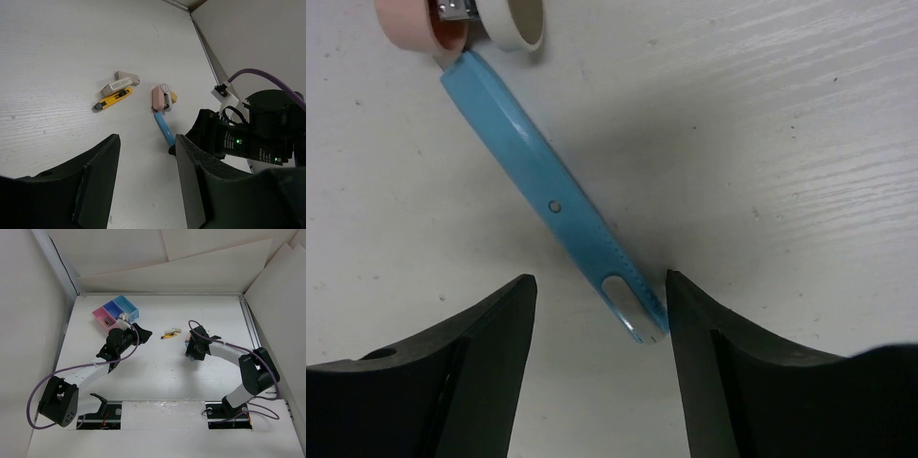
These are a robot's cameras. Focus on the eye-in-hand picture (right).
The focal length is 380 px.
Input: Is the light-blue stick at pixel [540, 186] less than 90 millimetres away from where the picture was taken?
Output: No
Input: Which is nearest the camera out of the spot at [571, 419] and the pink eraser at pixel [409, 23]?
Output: The pink eraser at pixel [409, 23]
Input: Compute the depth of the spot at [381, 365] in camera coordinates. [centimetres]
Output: Approx. 6.1 centimetres
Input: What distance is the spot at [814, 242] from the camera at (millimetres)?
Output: Approx. 133 millimetres
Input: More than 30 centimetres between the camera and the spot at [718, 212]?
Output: No
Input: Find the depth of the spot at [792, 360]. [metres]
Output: Approx. 0.062 metres
